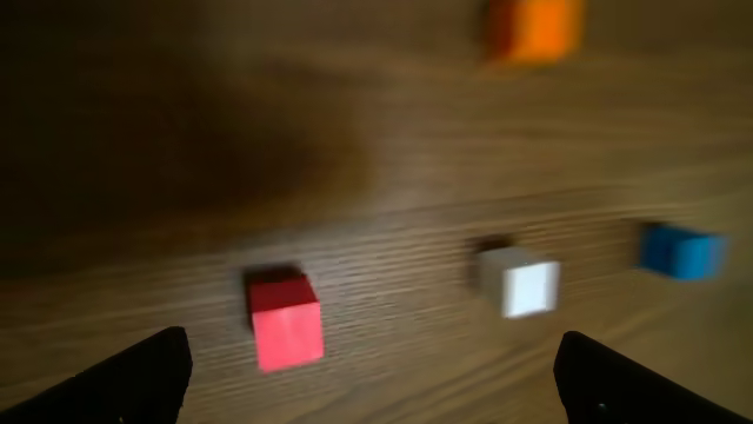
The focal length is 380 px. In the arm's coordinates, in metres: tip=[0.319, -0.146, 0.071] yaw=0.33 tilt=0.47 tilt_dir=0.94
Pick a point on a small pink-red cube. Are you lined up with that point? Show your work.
Small pink-red cube: pixel (285, 320)
Going straight down, the gripper lands at: (311, 259)
Error right in the picture ≈ -0.015 m
Error up in the picture ≈ -0.015 m
Picture right, in the arm's axes = (cos(yaw), sin(yaw)) = (cos(0.33), sin(0.33)) = (0.946, 0.324)
Picture up, in the arm's axes = (-sin(yaw), cos(yaw)) = (-0.324, 0.946)
Move = error right × picture right + error up × picture up = -0.015 × (0.946, 0.324) + (-0.015) × (-0.324, 0.946) = (-0.009, -0.019) m
New position = tip + move = (0.319, -0.146) + (-0.009, -0.019) = (0.310, -0.165) m
Length of the move = √((-0.009)² + (-0.019)²) = 0.021 m
Lined up (within 0.02 m)? 0.021 ≥ 0.02, so no
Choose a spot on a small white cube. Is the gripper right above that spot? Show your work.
Small white cube: pixel (519, 280)
Going straight down, the gripper lands at: (311, 259)
Error right in the picture ≈ 0.092 m
Error up in the picture ≈ -0.012 m
Picture right, in the arm's axes = (cos(yaw), sin(yaw)) = (cos(0.33), sin(0.33)) = (0.946, 0.324)
Picture up, in the arm's axes = (-sin(yaw), cos(yaw)) = (-0.324, 0.946)
Move = error right × picture right + error up × picture up = 0.092 × (0.946, 0.324) + (-0.012) × (-0.324, 0.946) = (0.091, 0.018) m
New position = tip + move = (0.319, -0.146) + (0.091, 0.018) = (0.410, -0.128) m
Length of the move = √(0.091² + 0.018²) = 0.093 m
Lined up (within 0.02 m)? 0.093 ≥ 0.02, so no
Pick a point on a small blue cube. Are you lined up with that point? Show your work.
Small blue cube: pixel (680, 250)
Going straight down, the gripper lands at: (311, 259)
Error right in the picture ≈ 0.213 m
Error up in the picture ≈ -0.012 m (measured in the arm's xy plane; from this camera angle, the point appears above the landing spot)
Picture right, in the arm's axes = (cos(yaw), sin(yaw)) = (cos(0.33), sin(0.33)) = (0.946, 0.324)
Picture up, in the arm's axes = (-sin(yaw), cos(yaw)) = (-0.324, 0.946)
Move = error right × picture right + error up × picture up = 0.213 × (0.946, 0.324) + (-0.012) × (-0.324, 0.946) = (0.205, 0.058) m
New position = tip + move = (0.319, -0.146) + (0.205, 0.058) = (0.524, -0.088) m
Length of the move = √(0.205² + 0.058²) = 0.213 m
Lined up (within 0.02 m)? 0.213 ≥ 0.02, so no
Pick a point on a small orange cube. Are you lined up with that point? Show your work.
Small orange cube: pixel (535, 27)
Going straight down, the gripper lands at: (311, 259)
Error right in the picture ≈ 0.089 m
Error up in the picture ≈ 0.097 m
Picture right, in the arm's axes = (cos(yaw), sin(yaw)) = (cos(0.33), sin(0.33)) = (0.946, 0.324)
Picture up, in the arm's axes = (-sin(yaw), cos(yaw)) = (-0.324, 0.946)
Move = error right × picture right + error up × picture up = 0.089 × (0.946, 0.324) + 0.097 × (-0.324, 0.946) = (0.053, 0.121) m
New position = tip + move = (0.319, -0.146) + (0.053, 0.121) = (0.372, -0.025) m
Length of the move = √(0.053² + 0.121²) = 0.132 m
Lined up (within 0.02 m)? 0.132 ≥ 0.02, so no
